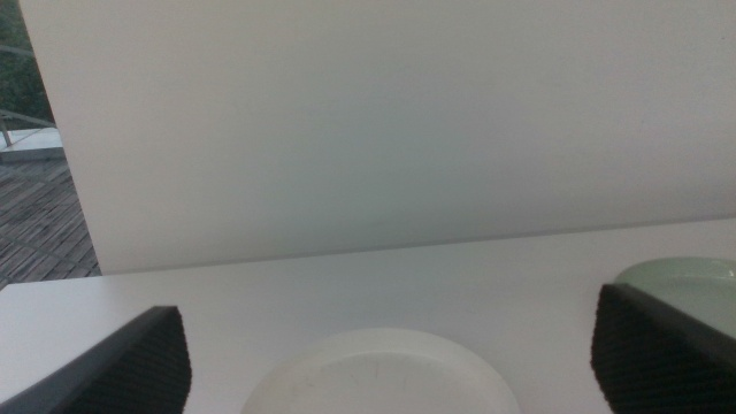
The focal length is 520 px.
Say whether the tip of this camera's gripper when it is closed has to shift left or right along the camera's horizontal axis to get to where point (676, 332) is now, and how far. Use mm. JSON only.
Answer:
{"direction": "right", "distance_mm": 50}

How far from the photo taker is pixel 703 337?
3.50 inches

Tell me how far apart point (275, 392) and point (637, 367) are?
0.33 m

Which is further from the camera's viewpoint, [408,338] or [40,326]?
[40,326]

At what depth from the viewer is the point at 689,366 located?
87 millimetres

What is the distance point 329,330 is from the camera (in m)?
0.47

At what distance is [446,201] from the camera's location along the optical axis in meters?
0.65

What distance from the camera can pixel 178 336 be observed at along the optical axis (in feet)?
0.38

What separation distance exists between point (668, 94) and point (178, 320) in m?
0.65

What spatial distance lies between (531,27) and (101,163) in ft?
1.66

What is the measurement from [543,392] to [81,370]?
1.189 ft

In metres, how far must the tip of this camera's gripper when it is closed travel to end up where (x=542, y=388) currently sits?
0.32

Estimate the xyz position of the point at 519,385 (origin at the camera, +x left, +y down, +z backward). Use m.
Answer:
(-0.114, 0.134, -0.393)

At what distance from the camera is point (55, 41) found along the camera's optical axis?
54.5 centimetres

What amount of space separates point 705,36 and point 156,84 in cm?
61.3

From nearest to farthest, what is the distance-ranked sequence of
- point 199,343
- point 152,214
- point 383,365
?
point 383,365 → point 199,343 → point 152,214

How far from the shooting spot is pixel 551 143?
630mm

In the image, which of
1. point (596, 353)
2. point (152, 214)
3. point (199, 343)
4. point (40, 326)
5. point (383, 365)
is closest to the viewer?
point (596, 353)

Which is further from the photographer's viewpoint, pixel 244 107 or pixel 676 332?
pixel 244 107

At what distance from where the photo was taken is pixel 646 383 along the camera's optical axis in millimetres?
100

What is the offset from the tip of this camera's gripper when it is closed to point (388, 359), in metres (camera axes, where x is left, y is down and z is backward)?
(-0.013, 0.092, -0.302)

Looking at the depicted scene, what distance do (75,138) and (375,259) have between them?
36.3 cm

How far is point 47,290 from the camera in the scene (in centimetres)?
57.5

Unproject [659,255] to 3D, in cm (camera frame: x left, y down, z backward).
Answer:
(-31.2, 5.2, -55.9)

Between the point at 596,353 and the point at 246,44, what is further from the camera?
the point at 246,44

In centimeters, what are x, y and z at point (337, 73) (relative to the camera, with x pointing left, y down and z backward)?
(3.3, -14.9, -57.7)

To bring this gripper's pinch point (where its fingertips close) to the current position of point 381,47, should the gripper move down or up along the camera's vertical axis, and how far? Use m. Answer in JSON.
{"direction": "up", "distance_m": 0.205}
